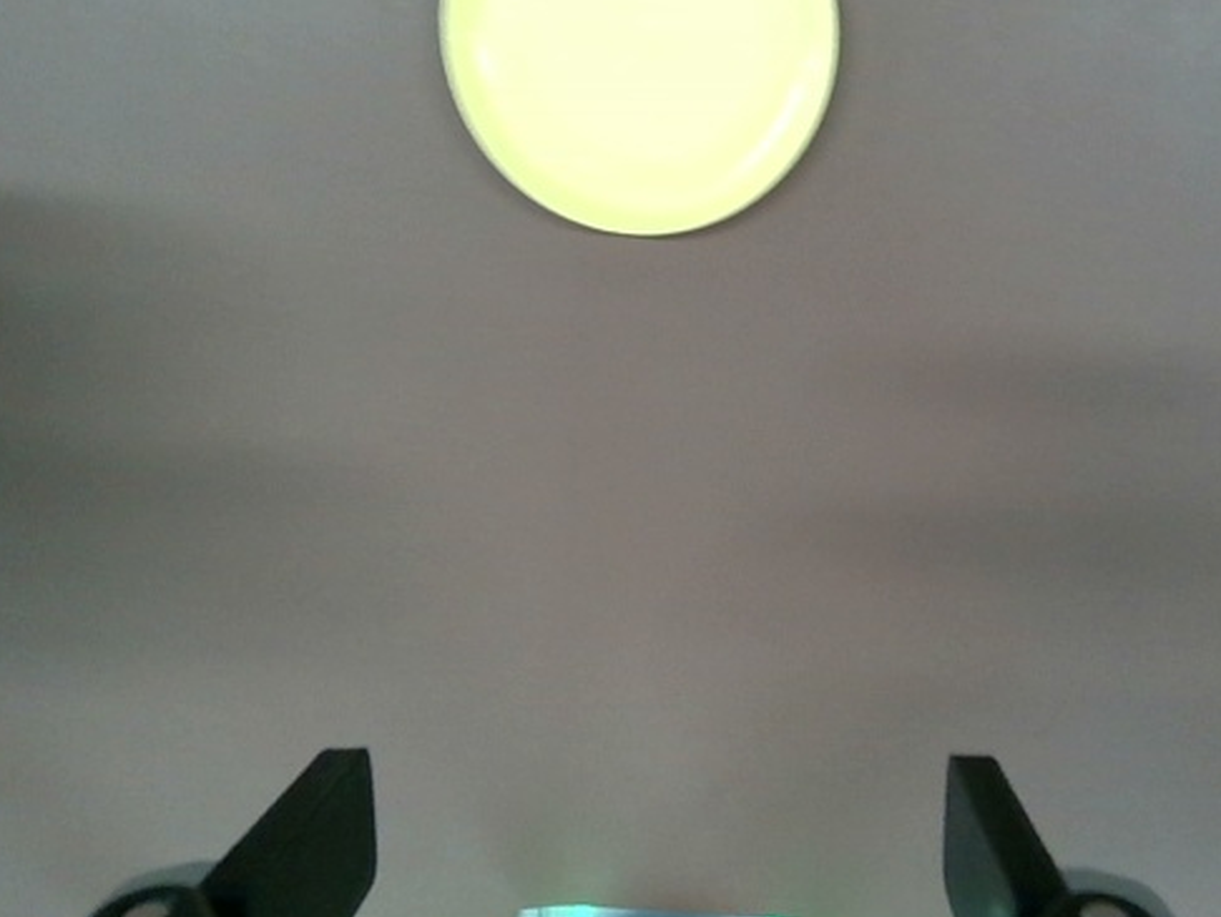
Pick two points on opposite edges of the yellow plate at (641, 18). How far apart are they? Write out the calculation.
Actual span: about 18.9 cm
Edges: (440, 27), (837, 27)
Span in the image = 837 - 440 = 397 px
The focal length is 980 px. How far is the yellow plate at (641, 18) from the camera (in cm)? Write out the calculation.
Depth = focal length * actual span / span in the image = 980 * 18.9 / 397 = 46.7 cm
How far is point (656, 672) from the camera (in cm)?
58.5
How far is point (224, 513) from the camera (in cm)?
54.9
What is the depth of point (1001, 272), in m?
0.515
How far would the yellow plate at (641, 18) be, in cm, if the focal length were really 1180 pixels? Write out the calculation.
Depth = focal length * actual span / span in the image = 1180 * 18.9 / 397 = 56.2 cm
